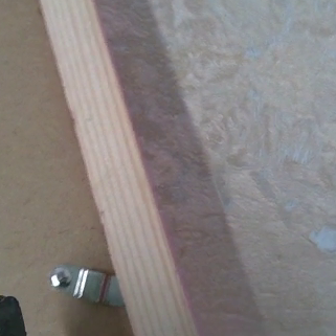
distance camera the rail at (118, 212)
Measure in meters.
That's 0.113 m.
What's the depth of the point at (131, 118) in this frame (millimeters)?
Looks like 136 mm.
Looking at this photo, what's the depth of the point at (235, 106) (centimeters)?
The depth is 13.4 cm.
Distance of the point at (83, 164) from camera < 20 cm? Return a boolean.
true
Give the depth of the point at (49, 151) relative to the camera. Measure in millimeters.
Somewhere near 130 mm.
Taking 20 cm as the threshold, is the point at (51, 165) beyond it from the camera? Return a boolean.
false
